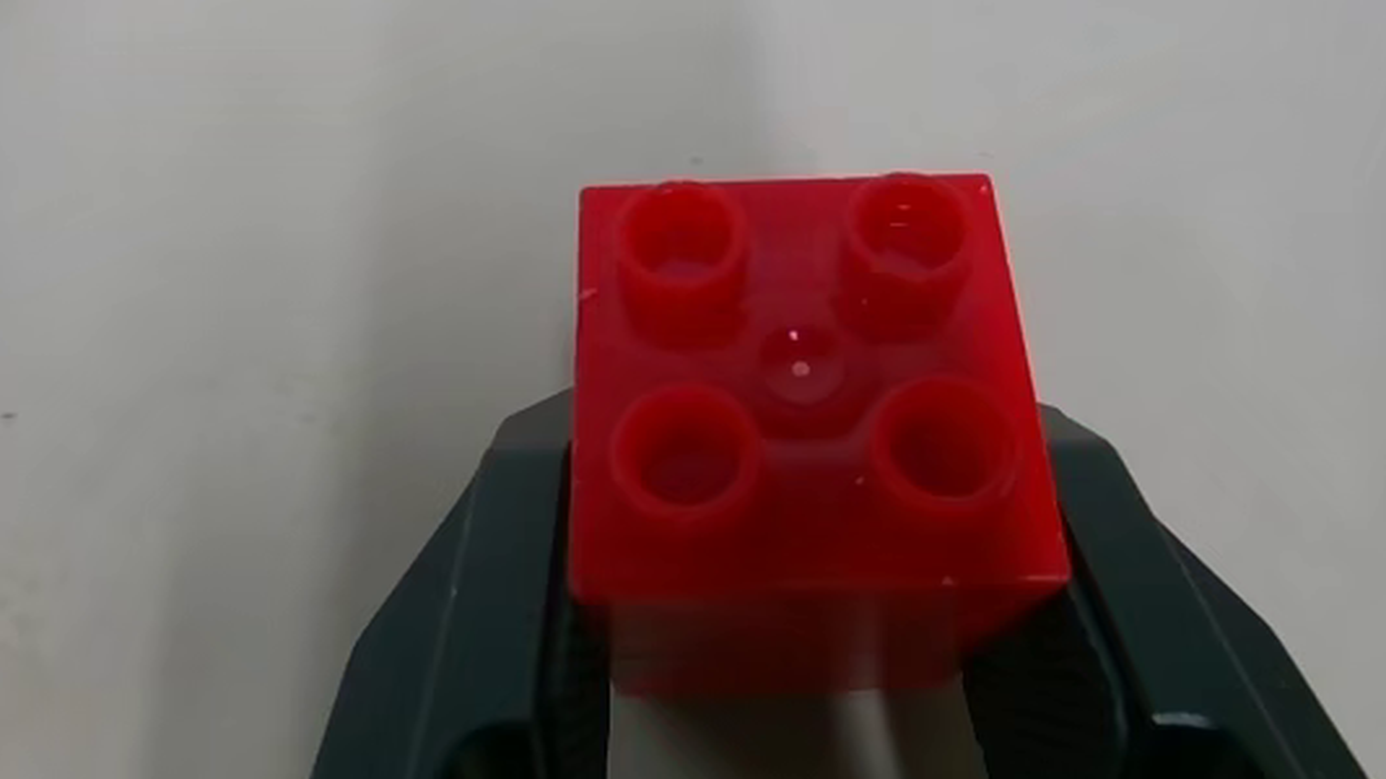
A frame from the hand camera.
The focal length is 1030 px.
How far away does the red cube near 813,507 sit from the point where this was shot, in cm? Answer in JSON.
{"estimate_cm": 6.5}

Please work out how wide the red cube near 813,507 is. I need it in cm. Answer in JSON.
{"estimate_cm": 3.1}

